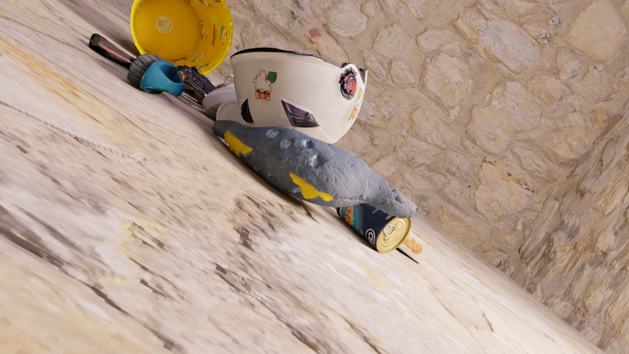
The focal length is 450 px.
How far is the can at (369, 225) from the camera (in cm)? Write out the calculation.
Edges: (336, 210), (408, 234)
Physical size ≈ 12.8 cm
Size in the image = √((408 − 336)² + (234 − 210)²) = 76 px
Distance = focal length × physical size ÷ size in the image = 450 × 12.8 ÷ 76 = 75.8 cm
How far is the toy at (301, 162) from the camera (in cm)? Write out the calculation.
Edges: (212, 130), (417, 212)
Physical size ≈ 33.1 cm
Size in the image = √((417 − 212)² + (212 − 130)²) = 221 px
Distance = focal length × physical size ÷ size in the image = 450 × 33.1 ÷ 221 = 67.4 cm
